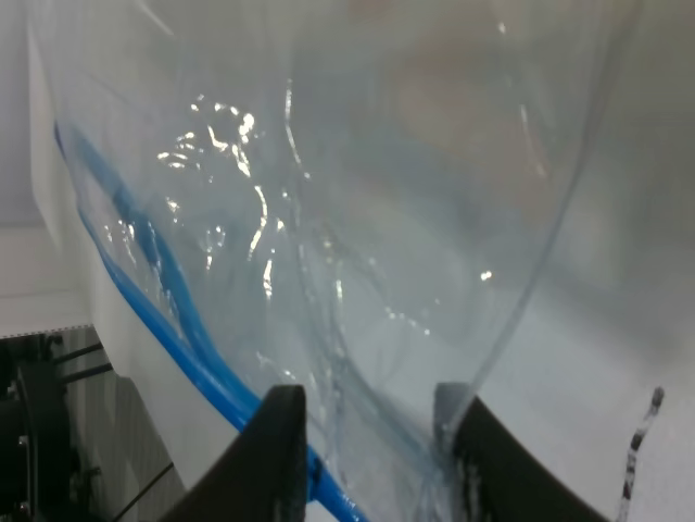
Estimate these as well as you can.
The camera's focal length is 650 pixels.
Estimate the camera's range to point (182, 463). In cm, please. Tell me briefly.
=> The depth of point (182, 463) is 40.9 cm.
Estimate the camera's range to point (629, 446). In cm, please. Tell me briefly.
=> The depth of point (629, 446) is 14.3 cm.
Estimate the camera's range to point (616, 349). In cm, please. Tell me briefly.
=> The depth of point (616, 349) is 14.4 cm.
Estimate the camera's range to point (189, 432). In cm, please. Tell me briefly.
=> The depth of point (189, 432) is 39.5 cm.
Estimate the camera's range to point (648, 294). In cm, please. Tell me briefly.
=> The depth of point (648, 294) is 13.7 cm.
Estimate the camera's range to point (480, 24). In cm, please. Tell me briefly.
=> The depth of point (480, 24) is 17.4 cm.
